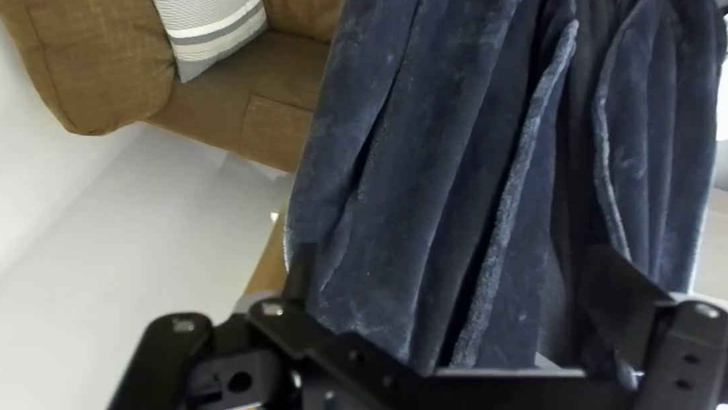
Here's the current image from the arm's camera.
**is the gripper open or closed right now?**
The gripper is open.

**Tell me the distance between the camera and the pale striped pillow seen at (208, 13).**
About 121 cm

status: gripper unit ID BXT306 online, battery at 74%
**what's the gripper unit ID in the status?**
BXT306

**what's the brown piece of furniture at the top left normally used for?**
sitting on

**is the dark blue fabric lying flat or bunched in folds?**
It's bunched in loose folds.

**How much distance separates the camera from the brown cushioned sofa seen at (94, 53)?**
About 115 cm

